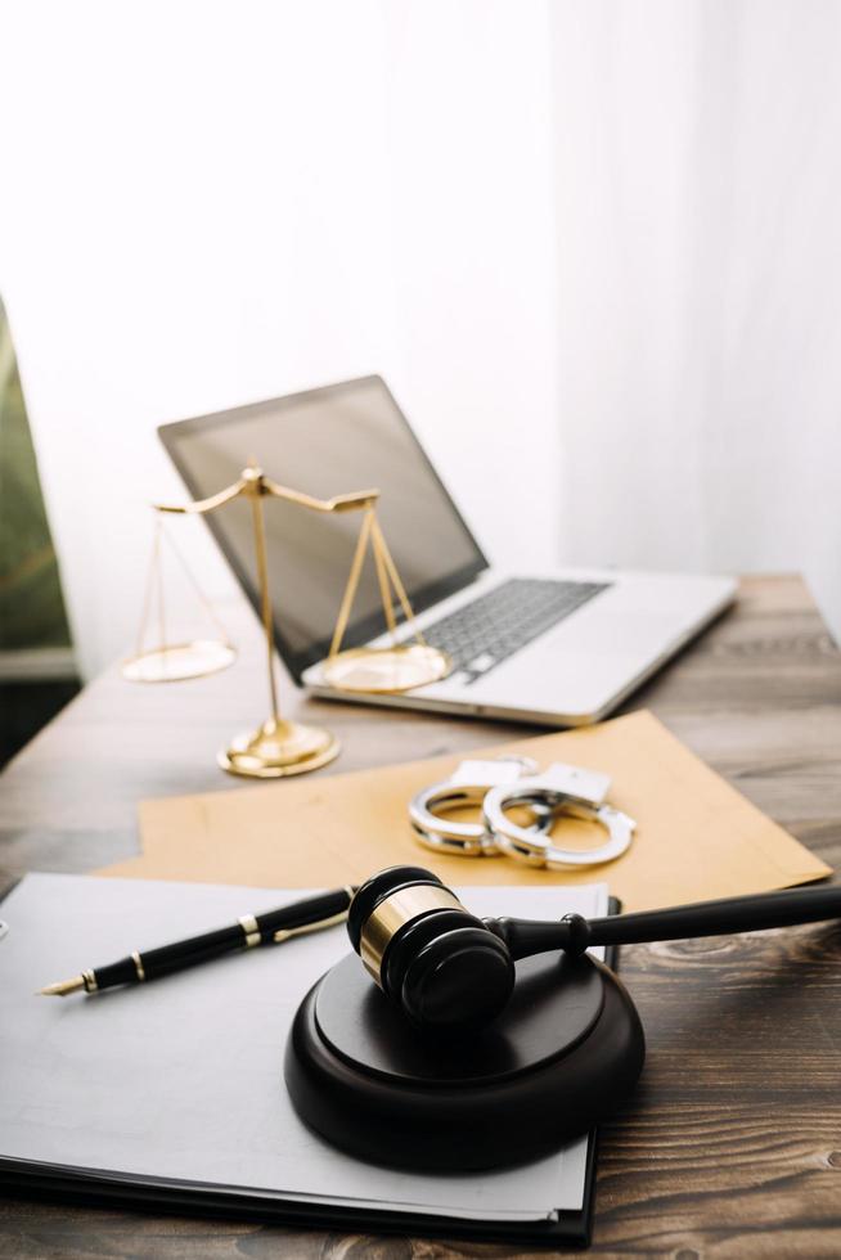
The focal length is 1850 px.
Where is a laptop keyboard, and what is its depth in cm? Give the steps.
Location: (506, 621)
Edges: (435, 647), (608, 583)
Span in pixels = sqrt((608 - 435)**2 + (647 - 583)**2) = 184 px
Physical span ~ 10.9 cm
Depth = focal length * physical span / span in pixels = 1850 * 10.9 / 184 = 109.6 cm
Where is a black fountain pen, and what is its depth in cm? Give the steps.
Location: (214, 944)
Edges: (39, 990), (350, 900)
Span in pixels = sqrt((350 - 39)**2 + (990 - 900)**2) = 324 px
Physical span ~ 12.6 cm
Depth = focal length * physical span / span in pixels = 1850 * 12.6 / 324 = 71.9 cm
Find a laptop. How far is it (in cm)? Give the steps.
Location: (436, 565)
Edges: (158, 430), (648, 676)
Span in pixels = sqrt((648 - 158)**2 + (676 - 430)**2) = 548 px
Physical span ~ 32.0 cm
Depth = focal length * physical span / span in pixels = 1850 * 32.0 / 548 = 108.0 cm
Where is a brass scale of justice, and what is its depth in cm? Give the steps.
Location: (338, 665)
Edges: (153, 559), (405, 691)
Span in pixels = sqrt((405 - 153)**2 + (691 - 559)**2) = 284 px
Physical span ~ 14.2 cm
Depth = focal length * physical span / span in pixels = 1850 * 14.2 / 284 = 92.5 cm
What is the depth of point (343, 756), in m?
0.922
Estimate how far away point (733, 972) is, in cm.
71.0
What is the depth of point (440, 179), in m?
1.399
